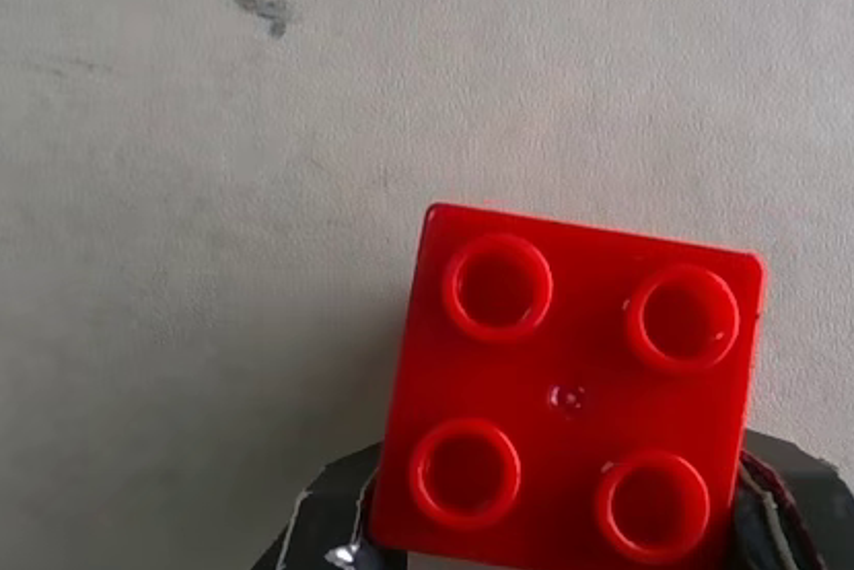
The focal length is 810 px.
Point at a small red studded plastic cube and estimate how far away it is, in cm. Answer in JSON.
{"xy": [562, 435], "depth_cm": 7.4}
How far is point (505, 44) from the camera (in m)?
0.114
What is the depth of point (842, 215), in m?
0.112
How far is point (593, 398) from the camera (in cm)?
7.4
